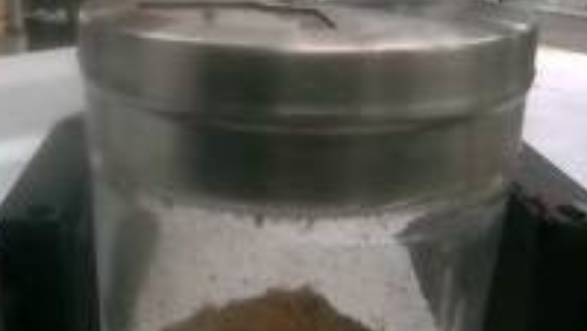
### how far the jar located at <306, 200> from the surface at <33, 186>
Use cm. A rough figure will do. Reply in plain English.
My estimate is 4 cm.

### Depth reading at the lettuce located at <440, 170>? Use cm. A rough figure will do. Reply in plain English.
I can't find the lettuce in this picture.

